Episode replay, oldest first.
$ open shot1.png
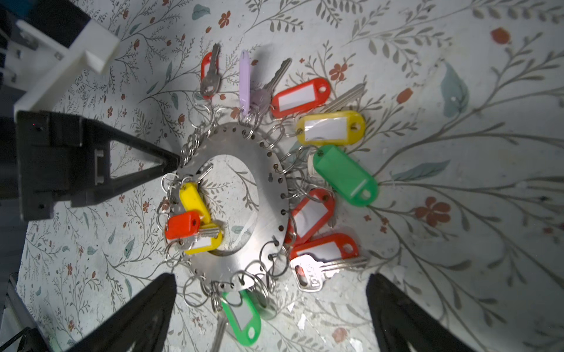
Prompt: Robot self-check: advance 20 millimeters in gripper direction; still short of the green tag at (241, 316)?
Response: Yes

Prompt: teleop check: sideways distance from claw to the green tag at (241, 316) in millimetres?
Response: 24 left

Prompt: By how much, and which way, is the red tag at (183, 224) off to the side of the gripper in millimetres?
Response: 83 left

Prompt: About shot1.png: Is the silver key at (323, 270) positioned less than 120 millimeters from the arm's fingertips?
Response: Yes

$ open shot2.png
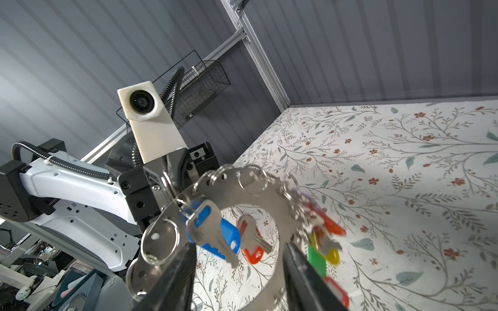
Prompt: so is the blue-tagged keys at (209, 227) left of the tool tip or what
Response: Yes

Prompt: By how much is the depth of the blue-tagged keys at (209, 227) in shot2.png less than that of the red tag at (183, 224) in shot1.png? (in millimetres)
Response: 82

